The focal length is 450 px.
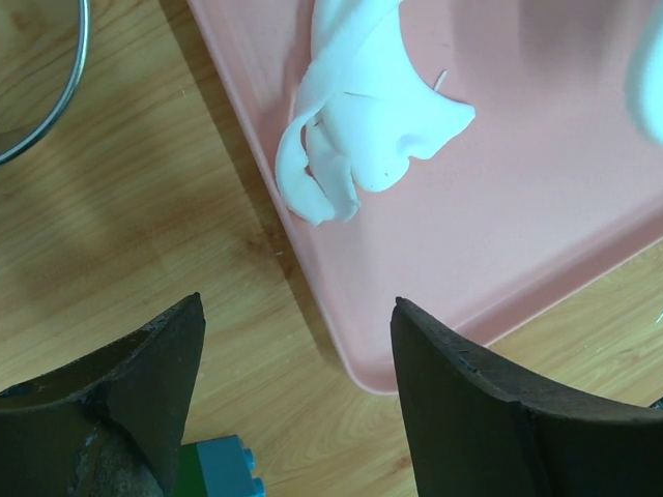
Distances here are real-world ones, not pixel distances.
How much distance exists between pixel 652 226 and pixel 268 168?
8.98 inches

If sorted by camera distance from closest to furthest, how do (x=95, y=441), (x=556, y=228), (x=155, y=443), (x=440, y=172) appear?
(x=95, y=441), (x=155, y=443), (x=440, y=172), (x=556, y=228)

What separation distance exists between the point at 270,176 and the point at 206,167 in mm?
22

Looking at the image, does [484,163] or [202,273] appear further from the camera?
[484,163]

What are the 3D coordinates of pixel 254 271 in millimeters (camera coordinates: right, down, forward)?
(-29, 9, 167)

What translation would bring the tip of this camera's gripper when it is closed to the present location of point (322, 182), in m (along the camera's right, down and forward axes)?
(0.009, -0.041, 0.000)

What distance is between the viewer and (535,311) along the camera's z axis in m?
0.23

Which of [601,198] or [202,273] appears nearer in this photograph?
[202,273]

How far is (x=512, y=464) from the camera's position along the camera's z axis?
6.8 centimetres

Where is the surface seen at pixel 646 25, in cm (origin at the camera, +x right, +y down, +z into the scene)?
(13.1, -9.3, 19.5)

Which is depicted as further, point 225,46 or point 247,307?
point 247,307

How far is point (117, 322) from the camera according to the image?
0.15 meters

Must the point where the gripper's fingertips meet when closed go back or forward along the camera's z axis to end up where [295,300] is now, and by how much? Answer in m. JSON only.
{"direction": "forward", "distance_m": 0.032}

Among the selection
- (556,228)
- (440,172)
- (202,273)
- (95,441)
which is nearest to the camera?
(95,441)

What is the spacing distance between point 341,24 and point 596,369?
288 millimetres

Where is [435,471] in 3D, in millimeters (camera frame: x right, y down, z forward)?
(23, 51, 102)

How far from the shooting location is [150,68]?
0.409ft

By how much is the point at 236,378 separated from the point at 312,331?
0.04 metres

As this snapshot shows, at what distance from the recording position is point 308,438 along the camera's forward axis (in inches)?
8.62

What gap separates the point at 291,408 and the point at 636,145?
20.8 centimetres

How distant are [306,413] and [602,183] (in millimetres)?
182

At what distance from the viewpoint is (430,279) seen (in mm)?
205

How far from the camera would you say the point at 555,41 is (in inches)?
7.05

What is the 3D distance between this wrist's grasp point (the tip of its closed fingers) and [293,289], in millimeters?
30

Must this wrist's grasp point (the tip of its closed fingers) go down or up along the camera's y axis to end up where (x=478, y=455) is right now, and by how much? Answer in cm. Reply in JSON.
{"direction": "down", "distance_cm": 1.7}

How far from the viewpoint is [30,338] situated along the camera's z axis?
0.14m

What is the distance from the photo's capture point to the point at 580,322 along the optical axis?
0.28m
